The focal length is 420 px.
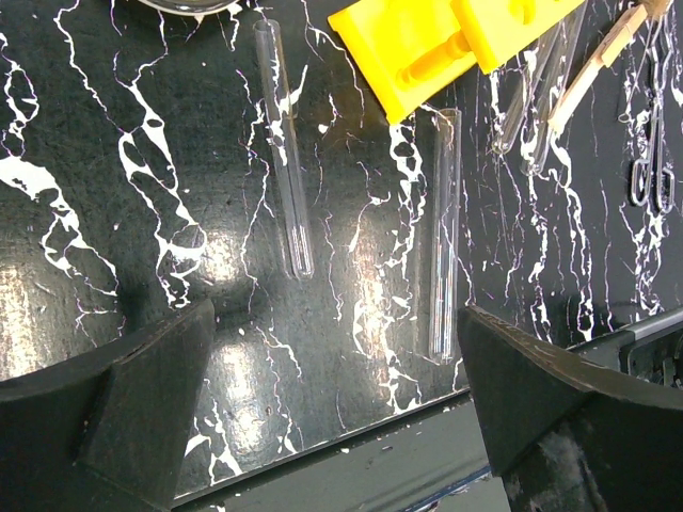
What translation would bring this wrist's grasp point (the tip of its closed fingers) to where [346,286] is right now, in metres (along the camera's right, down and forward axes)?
(0.004, -0.002, 0.119)

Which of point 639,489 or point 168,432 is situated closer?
point 639,489

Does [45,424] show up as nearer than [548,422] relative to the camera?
Yes

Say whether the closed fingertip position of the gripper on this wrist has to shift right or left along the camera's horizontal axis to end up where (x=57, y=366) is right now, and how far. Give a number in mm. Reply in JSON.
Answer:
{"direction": "left", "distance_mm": 55}

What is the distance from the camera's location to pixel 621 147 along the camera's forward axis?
410 millimetres

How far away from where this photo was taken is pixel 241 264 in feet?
0.78

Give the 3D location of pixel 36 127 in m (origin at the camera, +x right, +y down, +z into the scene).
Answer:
(-0.143, -0.062, 0.192)

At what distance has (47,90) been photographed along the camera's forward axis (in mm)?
194

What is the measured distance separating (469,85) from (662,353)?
0.35 meters

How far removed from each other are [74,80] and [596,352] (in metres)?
0.45

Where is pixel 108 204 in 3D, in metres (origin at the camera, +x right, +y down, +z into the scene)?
(-0.117, -0.028, 0.206)

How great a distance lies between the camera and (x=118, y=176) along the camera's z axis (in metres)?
0.21

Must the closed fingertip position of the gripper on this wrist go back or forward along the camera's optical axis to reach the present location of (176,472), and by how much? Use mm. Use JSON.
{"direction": "back", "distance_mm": 33}

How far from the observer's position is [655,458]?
0.194 feet

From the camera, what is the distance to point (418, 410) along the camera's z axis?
0.30 meters

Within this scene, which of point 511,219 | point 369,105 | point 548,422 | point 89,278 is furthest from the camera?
point 511,219

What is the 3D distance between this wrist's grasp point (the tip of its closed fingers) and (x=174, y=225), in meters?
0.12

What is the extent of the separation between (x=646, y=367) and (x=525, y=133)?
0.27 m

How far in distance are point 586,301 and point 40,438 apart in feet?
1.39

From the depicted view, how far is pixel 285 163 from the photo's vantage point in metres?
0.25

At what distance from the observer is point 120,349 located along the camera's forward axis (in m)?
0.10

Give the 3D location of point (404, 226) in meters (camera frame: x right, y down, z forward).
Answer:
(0.043, -0.023, 0.289)

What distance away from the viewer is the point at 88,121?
20.1 centimetres

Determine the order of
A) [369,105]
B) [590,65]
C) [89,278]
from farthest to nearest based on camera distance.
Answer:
[590,65]
[369,105]
[89,278]

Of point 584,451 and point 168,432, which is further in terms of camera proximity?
point 168,432

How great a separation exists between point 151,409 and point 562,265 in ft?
1.19

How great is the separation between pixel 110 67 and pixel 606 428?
245 mm
